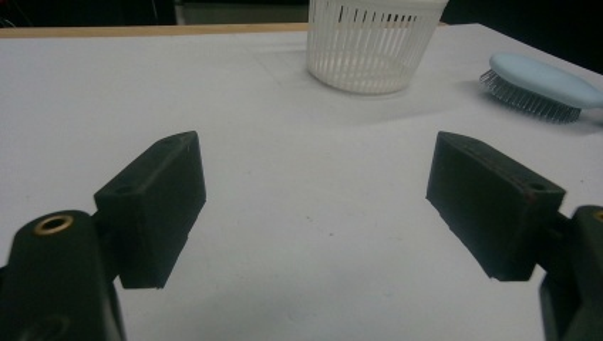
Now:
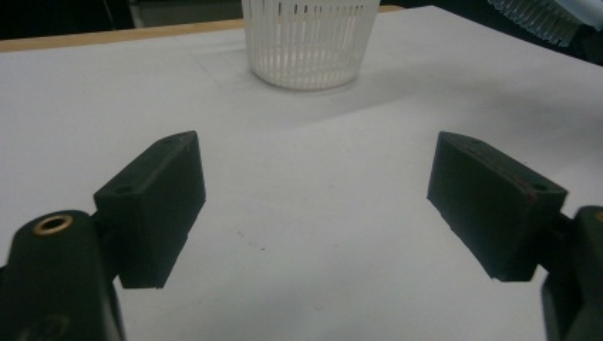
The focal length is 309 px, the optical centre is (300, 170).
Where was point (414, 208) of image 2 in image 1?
hidden
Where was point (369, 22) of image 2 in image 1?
[426, 33]
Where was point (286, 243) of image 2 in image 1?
[353, 232]
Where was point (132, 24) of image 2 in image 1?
[175, 22]
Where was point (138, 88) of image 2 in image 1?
[204, 78]
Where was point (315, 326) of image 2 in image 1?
[385, 310]
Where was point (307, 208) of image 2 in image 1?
[370, 202]
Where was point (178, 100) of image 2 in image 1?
[242, 92]
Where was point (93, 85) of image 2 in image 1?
[163, 72]
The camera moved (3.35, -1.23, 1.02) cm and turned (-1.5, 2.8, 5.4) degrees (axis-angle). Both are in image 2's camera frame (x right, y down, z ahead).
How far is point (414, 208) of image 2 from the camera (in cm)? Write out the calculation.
In image 1: hidden, so can't triangulate
Depth: about 20.7 cm
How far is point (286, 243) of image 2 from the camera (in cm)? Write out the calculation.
In image 1: (353, 232)
Lens distortion: small
Without the rotation = (353, 232) rotated by (1.5, -2.8, -5.4) degrees = (343, 219)
Shift in x = 343 - 286 = 57 px
Pixels from centre = 343 - 300 = 43 px
Depth = (focal length * move right - pixels from centre * move ahead) / shift = (309 * 3.35 - 43 * 1.02) / 57 = (1035.15 - 43.86) / 57 = 991.29 / 57 = 17.4 cm
